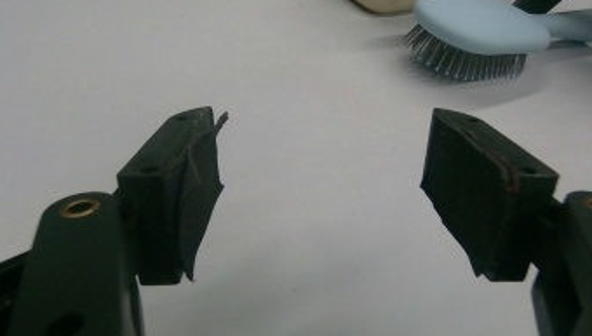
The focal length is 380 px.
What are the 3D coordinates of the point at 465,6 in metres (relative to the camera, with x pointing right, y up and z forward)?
(0.122, 0.117, 0.267)

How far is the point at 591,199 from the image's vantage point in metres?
0.072

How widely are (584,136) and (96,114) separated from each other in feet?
0.993

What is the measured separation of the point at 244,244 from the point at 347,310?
0.049m

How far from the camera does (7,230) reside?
150 mm

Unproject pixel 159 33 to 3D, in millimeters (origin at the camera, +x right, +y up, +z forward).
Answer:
(-96, 94, 265)

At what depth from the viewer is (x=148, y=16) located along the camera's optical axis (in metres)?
0.280

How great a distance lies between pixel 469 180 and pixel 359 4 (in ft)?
0.988

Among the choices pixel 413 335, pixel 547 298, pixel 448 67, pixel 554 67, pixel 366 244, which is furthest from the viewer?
pixel 554 67

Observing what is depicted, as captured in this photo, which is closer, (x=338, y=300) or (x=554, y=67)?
(x=338, y=300)

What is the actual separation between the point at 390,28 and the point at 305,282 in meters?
0.248

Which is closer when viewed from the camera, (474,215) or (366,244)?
(474,215)

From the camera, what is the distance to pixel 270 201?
0.580ft

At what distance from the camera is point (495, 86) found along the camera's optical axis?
0.277 meters

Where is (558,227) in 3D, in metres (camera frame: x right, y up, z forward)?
(0.052, -0.012, 0.073)

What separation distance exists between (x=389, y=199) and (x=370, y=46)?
0.506ft

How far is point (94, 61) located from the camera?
0.233m

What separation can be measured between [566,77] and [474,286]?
240 millimetres

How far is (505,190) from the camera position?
0.251 feet

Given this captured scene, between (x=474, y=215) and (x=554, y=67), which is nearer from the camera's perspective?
(x=474, y=215)

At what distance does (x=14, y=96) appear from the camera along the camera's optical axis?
20.2cm

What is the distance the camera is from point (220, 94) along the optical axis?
0.226 meters

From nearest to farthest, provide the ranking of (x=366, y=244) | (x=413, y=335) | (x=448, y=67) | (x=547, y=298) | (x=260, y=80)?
(x=547, y=298)
(x=413, y=335)
(x=366, y=244)
(x=260, y=80)
(x=448, y=67)
